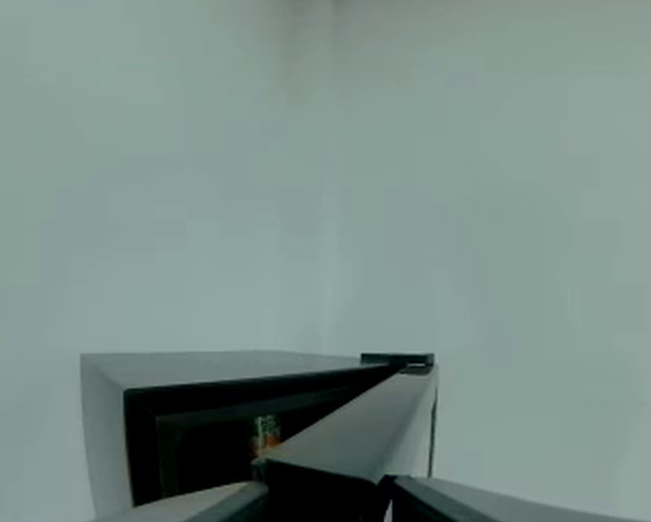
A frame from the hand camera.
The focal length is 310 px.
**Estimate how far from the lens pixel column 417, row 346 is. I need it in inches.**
I'd estimate 30.2 inches.

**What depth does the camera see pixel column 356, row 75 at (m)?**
1.022 metres.

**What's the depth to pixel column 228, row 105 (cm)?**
Depth: 78.6 centimetres.

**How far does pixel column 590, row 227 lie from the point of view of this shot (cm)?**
Approximately 62.8 centimetres.

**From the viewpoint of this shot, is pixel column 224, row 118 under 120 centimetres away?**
yes

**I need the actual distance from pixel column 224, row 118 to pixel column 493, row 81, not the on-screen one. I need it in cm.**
Straight line: 75.9 centimetres.

